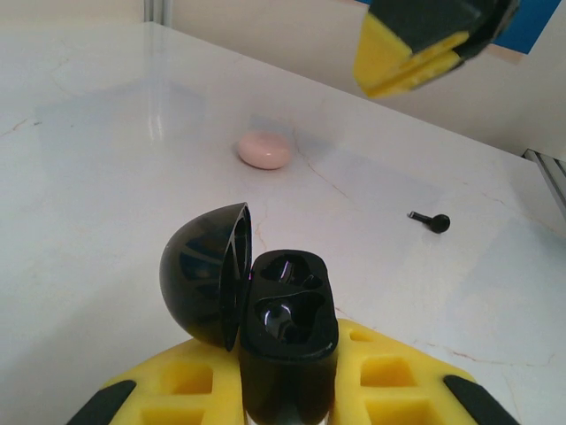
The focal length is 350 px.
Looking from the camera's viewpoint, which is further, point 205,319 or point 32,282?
point 32,282

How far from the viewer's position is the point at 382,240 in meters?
0.270

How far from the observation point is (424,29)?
0.179 metres

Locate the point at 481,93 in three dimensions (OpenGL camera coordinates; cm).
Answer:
(31.8, 18.8, -55.5)

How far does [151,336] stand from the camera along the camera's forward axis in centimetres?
16.5

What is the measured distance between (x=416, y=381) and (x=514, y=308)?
23.3cm

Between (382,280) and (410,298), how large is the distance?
2.1cm

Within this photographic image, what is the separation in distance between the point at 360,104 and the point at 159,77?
0.294 m

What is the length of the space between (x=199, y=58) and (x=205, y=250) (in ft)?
1.767

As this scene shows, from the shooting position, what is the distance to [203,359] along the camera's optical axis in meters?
0.067

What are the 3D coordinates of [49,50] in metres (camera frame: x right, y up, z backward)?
(-0.291, 0.198, -0.426)

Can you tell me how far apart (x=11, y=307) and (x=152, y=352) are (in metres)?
0.070

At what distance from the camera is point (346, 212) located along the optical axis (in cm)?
28.9

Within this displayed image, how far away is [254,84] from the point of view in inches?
19.68

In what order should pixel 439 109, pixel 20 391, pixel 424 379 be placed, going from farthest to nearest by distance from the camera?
pixel 439 109 > pixel 20 391 > pixel 424 379

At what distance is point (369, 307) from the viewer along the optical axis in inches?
8.34

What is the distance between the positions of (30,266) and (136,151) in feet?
0.442

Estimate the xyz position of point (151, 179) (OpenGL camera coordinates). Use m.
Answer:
(-0.101, 0.024, -0.265)

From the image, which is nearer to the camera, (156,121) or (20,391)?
(20,391)

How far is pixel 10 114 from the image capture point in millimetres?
291

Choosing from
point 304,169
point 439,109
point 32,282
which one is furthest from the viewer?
point 439,109

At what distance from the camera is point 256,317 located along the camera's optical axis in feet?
0.236

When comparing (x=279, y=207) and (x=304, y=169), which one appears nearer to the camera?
(x=279, y=207)
